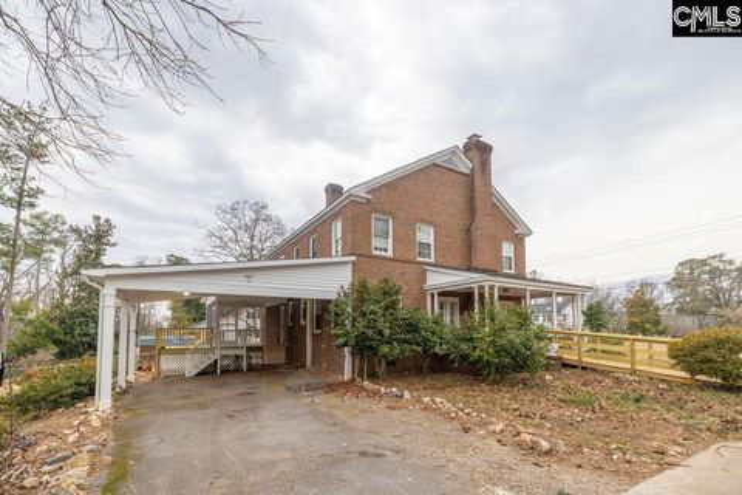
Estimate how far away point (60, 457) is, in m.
5.496
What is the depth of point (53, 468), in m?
5.145
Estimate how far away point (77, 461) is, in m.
5.410
